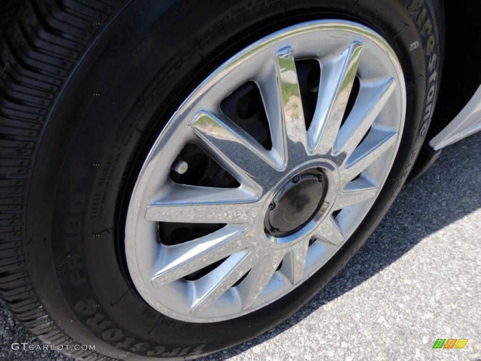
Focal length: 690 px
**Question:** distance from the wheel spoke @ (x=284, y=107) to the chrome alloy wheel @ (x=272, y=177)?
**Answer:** 8.6 cm

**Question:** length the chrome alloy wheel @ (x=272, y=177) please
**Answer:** 41.9 cm

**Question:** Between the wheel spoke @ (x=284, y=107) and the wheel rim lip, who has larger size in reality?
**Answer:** the wheel rim lip

